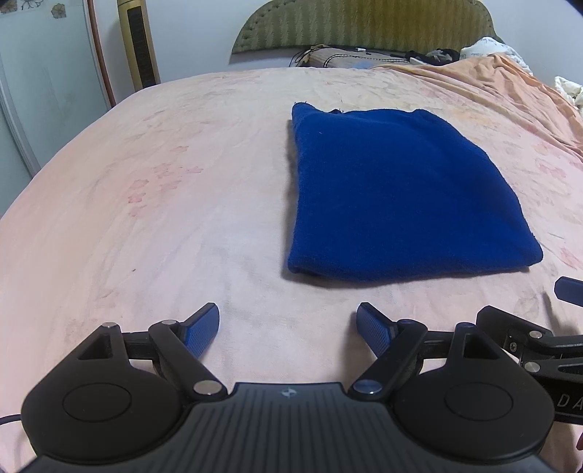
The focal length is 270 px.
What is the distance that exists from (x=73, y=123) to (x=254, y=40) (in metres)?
0.970

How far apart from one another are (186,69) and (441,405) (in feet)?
5.190

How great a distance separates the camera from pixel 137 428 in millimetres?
42

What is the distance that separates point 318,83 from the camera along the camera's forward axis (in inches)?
19.42

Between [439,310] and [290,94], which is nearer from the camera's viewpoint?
[439,310]

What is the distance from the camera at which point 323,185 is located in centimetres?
19.8

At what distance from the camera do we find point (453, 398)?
0.049 metres

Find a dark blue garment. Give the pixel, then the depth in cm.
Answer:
[394, 197], 19.7 cm

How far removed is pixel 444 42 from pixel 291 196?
189.1cm

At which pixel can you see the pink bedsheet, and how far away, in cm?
[146, 204], 25.0 cm

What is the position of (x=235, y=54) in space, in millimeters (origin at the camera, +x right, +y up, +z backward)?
(-271, 991, -1164)

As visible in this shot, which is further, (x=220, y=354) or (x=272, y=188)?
(x=272, y=188)

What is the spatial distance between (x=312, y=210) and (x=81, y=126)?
4.357ft

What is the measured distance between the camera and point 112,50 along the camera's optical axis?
966 mm

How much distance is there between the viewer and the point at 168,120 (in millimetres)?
401

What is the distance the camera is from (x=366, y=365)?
0.460 ft

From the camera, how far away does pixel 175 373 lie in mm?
64

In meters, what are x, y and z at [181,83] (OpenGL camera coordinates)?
(-0.276, 0.417, -0.584)

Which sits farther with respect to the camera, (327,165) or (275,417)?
(327,165)
